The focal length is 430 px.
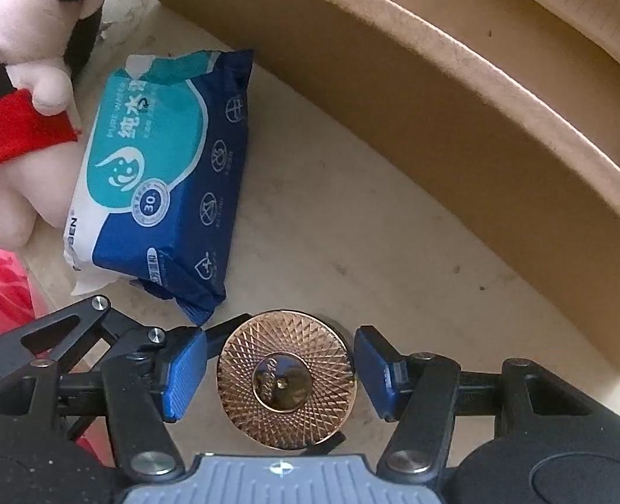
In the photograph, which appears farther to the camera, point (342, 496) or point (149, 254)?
point (149, 254)

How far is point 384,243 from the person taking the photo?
7.56 inches

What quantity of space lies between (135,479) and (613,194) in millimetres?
102

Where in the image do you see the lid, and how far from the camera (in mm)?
[285,378], 131 mm

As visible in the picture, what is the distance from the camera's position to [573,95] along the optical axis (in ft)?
0.580

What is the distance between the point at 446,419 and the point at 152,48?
255 mm

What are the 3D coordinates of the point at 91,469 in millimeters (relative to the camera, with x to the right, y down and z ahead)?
(-31, 32, 52)

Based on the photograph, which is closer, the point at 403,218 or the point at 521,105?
the point at 521,105

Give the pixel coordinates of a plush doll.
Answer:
(4, 66)

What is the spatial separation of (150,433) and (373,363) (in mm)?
62

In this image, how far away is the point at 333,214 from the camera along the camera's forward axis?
0.198 metres

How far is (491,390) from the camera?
91mm

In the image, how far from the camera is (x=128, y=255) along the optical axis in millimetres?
170

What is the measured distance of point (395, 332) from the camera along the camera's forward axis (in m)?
0.186

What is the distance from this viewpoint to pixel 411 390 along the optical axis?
0.096m

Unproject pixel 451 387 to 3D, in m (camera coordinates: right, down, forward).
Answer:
(0.029, 0.028, 0.085)

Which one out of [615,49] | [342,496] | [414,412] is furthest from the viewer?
[615,49]

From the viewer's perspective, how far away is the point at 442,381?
88mm

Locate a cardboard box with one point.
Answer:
(402, 54)

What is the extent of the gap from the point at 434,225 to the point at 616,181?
0.111m
